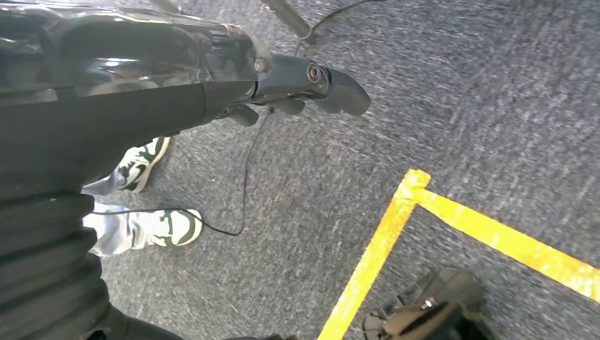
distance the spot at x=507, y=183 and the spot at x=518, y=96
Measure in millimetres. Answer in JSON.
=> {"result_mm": 63}
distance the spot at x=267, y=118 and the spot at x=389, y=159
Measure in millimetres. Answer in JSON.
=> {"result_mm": 134}
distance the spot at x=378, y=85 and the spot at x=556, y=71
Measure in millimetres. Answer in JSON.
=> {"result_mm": 124}
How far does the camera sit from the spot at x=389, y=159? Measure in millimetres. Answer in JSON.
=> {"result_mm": 258}
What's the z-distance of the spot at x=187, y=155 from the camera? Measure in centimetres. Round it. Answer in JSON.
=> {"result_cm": 37}
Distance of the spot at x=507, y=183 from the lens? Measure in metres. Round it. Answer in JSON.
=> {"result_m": 0.22}
